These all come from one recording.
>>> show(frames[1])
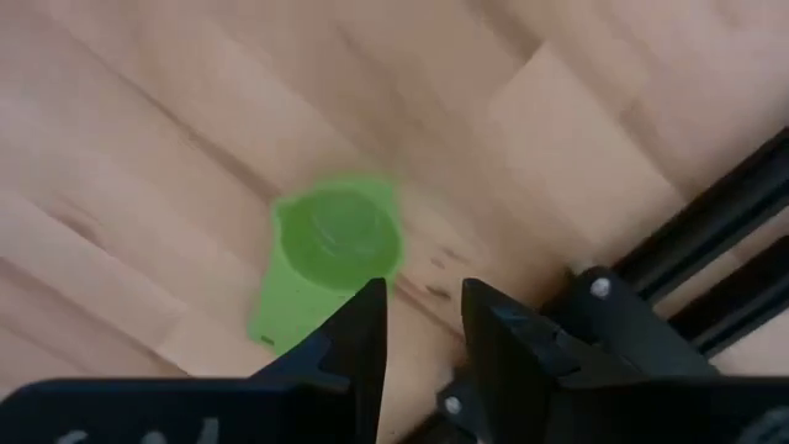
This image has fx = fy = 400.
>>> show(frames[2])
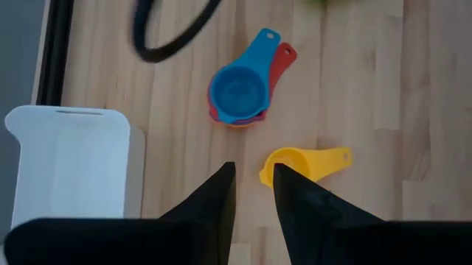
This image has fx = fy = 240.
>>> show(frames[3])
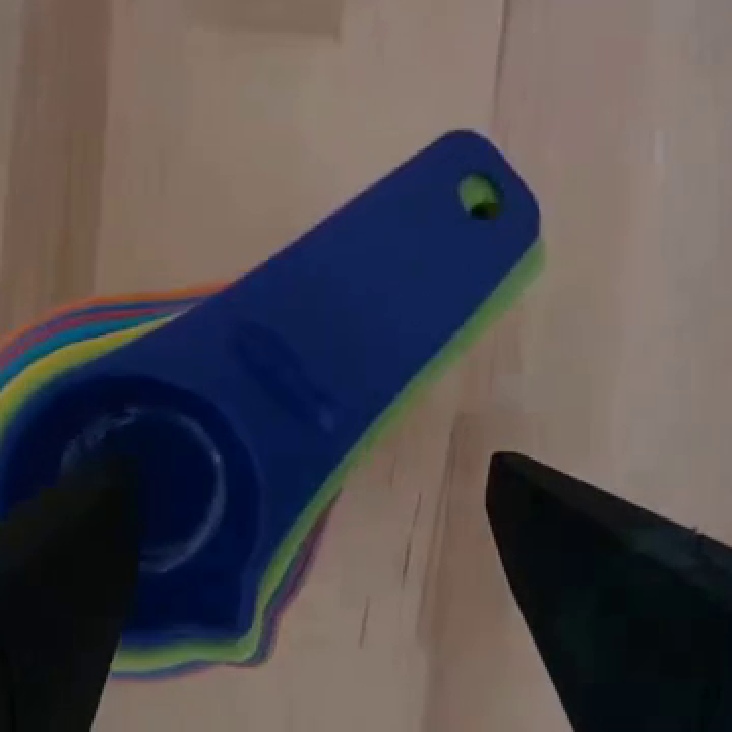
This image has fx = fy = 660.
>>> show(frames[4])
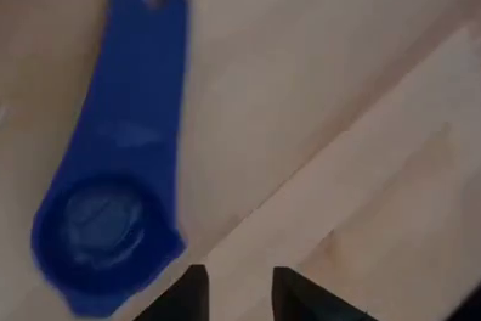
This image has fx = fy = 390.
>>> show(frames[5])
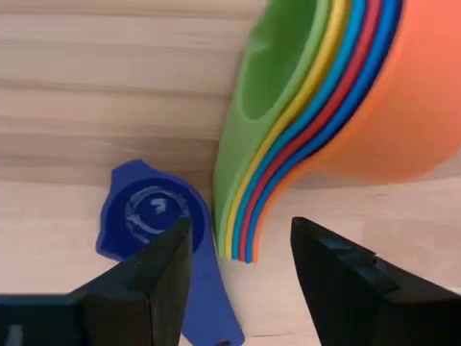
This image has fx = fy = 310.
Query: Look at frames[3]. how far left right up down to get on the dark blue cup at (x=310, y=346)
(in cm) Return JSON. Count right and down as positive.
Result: {"right_cm": -0.3, "down_cm": -1.8}
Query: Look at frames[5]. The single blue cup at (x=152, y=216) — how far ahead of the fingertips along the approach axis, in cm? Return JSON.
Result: {"estimate_cm": 5.0}
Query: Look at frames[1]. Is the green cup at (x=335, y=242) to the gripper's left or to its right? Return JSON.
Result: {"estimate": "left"}
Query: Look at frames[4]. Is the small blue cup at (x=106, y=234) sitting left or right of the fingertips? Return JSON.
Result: {"estimate": "left"}
